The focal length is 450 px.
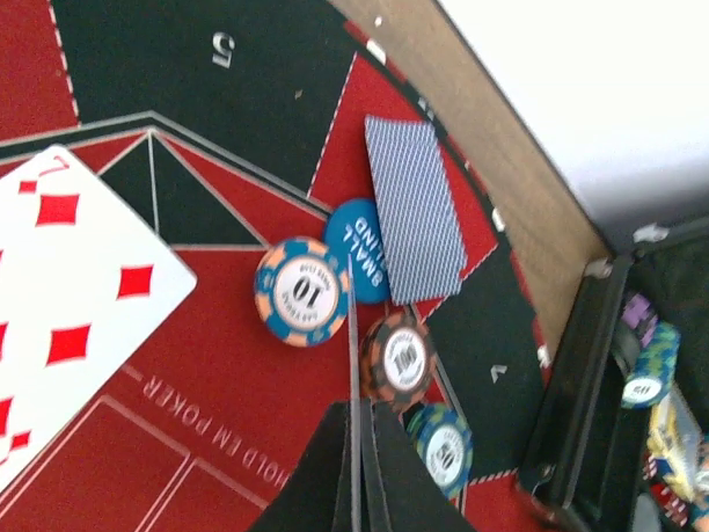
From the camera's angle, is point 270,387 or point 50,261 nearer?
point 50,261

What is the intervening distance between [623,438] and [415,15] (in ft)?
1.053

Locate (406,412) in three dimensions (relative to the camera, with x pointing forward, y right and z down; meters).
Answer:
(0.215, 0.024, 0.069)

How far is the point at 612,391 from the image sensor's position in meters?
0.318

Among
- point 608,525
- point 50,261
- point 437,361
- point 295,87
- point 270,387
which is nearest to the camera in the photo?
point 50,261

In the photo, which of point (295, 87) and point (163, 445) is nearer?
point (163, 445)

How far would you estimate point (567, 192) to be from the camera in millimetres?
370

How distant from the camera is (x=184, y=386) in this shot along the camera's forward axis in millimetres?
152

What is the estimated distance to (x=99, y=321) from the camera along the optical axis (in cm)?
13.7

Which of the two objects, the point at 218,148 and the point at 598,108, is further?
the point at 598,108

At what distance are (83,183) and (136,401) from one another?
0.233 feet

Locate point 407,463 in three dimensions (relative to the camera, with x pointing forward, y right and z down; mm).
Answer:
(65, 8, 28)

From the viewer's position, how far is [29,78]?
13.7 centimetres

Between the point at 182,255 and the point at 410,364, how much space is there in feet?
0.354

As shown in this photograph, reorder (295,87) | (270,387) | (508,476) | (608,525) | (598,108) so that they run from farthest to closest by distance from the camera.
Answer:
(598,108) > (608,525) > (508,476) > (295,87) > (270,387)

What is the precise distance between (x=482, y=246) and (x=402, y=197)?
0.073 metres

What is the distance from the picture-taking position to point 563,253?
34.8 centimetres

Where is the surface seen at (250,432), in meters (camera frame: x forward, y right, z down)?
(0.165, -0.038, 0.061)

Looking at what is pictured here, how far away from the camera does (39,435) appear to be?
124 mm

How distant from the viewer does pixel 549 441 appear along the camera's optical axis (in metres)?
0.265

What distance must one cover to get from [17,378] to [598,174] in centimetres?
39.2

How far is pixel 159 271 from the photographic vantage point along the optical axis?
5.94 inches

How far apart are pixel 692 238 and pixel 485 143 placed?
0.167m
